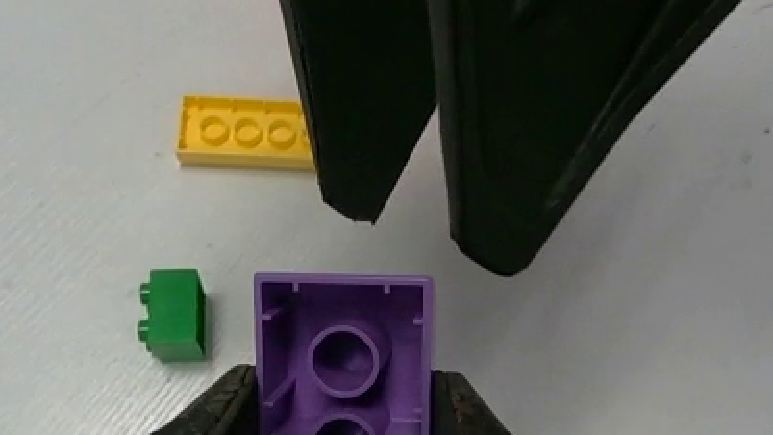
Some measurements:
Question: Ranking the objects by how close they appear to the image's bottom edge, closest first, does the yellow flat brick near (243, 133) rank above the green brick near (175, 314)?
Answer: no

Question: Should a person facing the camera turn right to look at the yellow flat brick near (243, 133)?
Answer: yes

